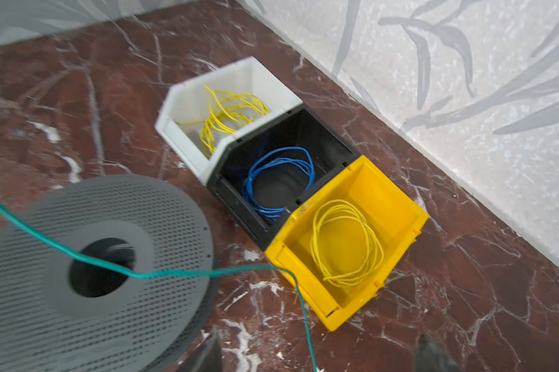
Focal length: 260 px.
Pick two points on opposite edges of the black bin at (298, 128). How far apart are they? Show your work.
Real size ≈ 18.0 cm
Edge pixels: (231, 212), (322, 121)
Size in the image = √((322 − 231)² + (212 − 121)²) = 129 px
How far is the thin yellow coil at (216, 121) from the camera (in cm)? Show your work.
Real size ≈ 10.0 cm
Edge pixels: (201, 140), (242, 92)
Size in the image = √((242 − 201)² + (140 − 92)²) = 63 px
Depth = focal length × real size / size in the image = 260 × 10.0 / 63 = 41.3 cm
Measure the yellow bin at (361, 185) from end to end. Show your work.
Real size ≈ 17.9 cm
Edge pixels: (299, 284), (403, 192)
Size in the image = √((403 − 299)² + (284 − 192)²) = 139 px
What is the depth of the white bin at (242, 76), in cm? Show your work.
Real size ≈ 18.6 cm
Edge pixels: (173, 149), (266, 69)
Size in the image = √((266 − 173)² + (149 − 69)²) = 123 px
Depth = focal length × real size / size in the image = 260 × 18.6 / 123 = 39.3 cm
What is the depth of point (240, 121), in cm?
44.9
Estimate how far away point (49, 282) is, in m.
0.23
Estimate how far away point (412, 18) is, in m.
0.44
